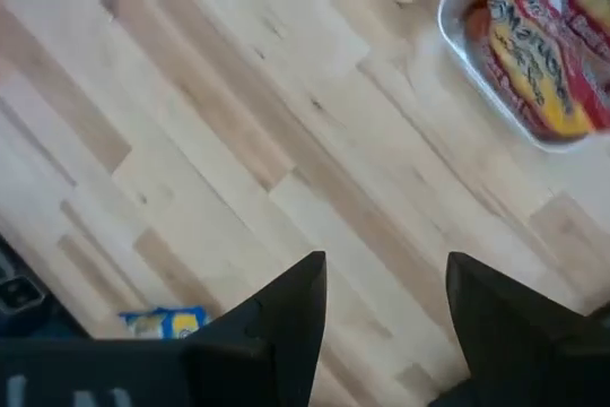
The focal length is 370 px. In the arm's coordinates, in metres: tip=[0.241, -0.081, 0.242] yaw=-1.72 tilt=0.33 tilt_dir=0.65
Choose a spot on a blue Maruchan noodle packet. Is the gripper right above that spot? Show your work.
Blue Maruchan noodle packet: pixel (164, 322)
Going straight down, the gripper lands at: (428, 192)
Error right in the picture ≈ -0.276 m
Error up in the picture ≈ -0.145 m
Picture right, in the arm's axes = (cos(yaw), sin(yaw)) = (cos(-1.72), sin(-1.72)) = (-0.149, -0.989)
Picture up, in the arm's axes = (-sin(yaw), cos(yaw)) = (0.989, -0.149)
Move = error right × picture right + error up × picture up = -0.276 × (-0.149, -0.989) + (-0.145) × (0.989, -0.149) = (-0.102, 0.295) m
New position = tip + move = (0.241, -0.081) + (-0.102, 0.295) = (0.139, 0.214) m
Length of the move = √((-0.102)² + 0.295²) = 0.312 m
Lined up (within 0.02 m)? 0.312 ≥ 0.02, so no
